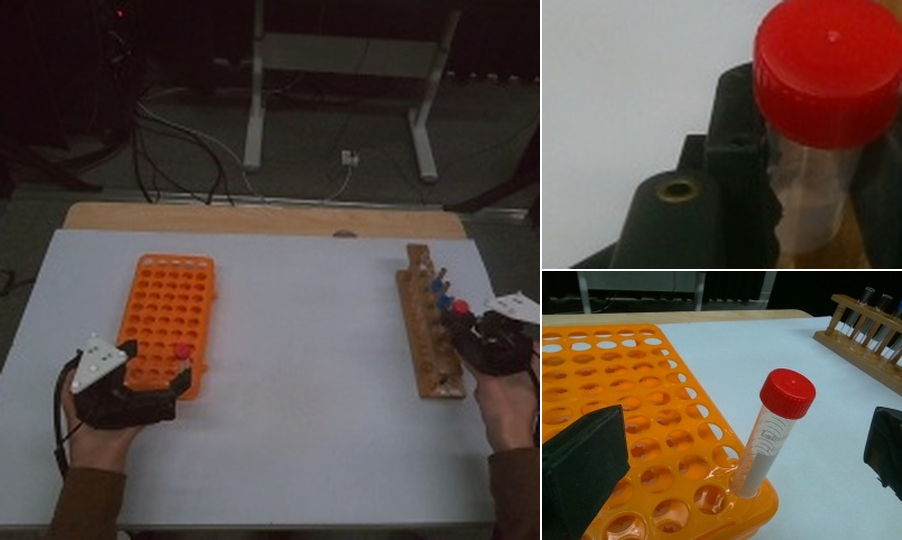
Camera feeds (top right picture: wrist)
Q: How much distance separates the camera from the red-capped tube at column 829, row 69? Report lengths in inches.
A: 2.5 in.
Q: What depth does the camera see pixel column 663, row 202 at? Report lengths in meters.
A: 0.071 m.
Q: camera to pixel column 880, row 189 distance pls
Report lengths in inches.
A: 3.2 in.
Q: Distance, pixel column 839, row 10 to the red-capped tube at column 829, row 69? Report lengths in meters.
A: 0.014 m.
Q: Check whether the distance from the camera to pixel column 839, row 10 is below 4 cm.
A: No.
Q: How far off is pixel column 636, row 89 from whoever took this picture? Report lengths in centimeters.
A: 26.9 cm.
